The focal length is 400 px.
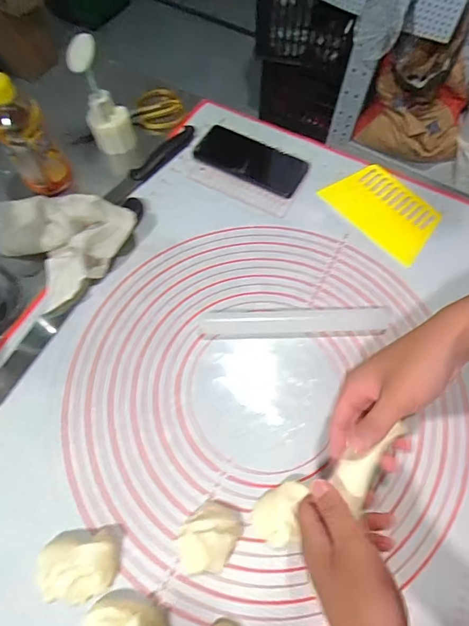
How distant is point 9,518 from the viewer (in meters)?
0.41

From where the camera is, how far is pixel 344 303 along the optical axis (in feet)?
1.65

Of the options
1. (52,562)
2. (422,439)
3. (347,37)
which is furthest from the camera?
(347,37)

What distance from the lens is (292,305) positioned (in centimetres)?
49.9

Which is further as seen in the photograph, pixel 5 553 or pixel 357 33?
pixel 357 33

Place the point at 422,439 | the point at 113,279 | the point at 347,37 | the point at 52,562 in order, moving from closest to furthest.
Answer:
1. the point at 52,562
2. the point at 422,439
3. the point at 113,279
4. the point at 347,37

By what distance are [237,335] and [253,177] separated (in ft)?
0.80

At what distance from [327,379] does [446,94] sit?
1.36m

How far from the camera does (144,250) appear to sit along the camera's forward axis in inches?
20.95

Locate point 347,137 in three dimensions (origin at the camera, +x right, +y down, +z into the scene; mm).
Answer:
(413, -639, 1466)

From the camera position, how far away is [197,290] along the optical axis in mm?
511

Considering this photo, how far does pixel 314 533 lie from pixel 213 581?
0.13m

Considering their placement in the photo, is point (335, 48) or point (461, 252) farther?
point (335, 48)

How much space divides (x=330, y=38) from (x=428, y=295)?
120.1cm

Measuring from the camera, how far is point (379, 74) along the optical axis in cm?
123.7

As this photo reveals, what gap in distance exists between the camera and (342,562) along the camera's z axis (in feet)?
0.92

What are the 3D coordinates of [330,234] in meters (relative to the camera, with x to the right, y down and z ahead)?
(0.130, -0.106, 0.543)

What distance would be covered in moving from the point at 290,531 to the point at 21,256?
17.88 inches

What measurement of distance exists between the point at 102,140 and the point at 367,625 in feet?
2.02

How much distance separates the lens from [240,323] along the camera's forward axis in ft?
1.56

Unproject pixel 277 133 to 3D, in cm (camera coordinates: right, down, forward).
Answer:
(6.5, -27.4, 61.2)

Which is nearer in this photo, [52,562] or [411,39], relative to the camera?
[52,562]

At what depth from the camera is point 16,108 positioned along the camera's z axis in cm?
47.6
